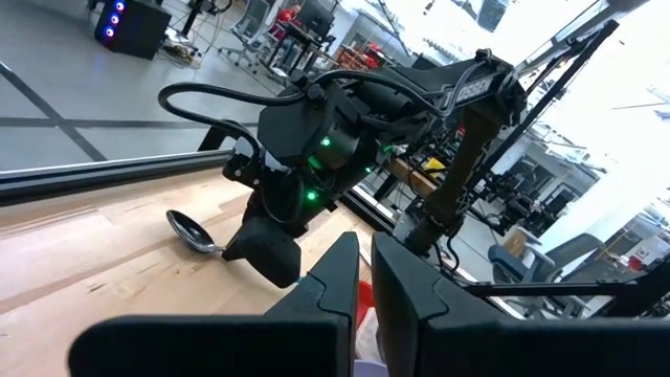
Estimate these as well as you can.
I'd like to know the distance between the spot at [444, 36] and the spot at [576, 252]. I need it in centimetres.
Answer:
325.6
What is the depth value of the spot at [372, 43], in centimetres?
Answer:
467.3
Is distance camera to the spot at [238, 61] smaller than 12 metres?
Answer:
yep
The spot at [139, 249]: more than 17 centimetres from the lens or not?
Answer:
yep
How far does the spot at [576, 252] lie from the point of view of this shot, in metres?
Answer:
2.586
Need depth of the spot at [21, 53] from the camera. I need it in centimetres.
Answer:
210.3
